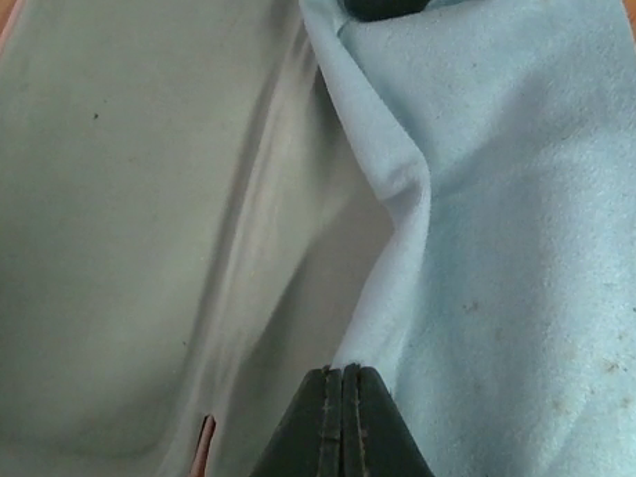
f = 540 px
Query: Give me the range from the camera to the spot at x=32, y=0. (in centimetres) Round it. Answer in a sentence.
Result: The camera sees the spot at x=32, y=0 at a depth of 12 centimeters.
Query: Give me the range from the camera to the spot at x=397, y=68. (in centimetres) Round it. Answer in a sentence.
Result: The camera sees the spot at x=397, y=68 at a depth of 11 centimeters.
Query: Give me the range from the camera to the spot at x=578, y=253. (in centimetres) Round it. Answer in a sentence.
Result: The camera sees the spot at x=578, y=253 at a depth of 9 centimeters.
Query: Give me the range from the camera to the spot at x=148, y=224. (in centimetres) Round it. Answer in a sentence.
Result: The camera sees the spot at x=148, y=224 at a depth of 13 centimeters.
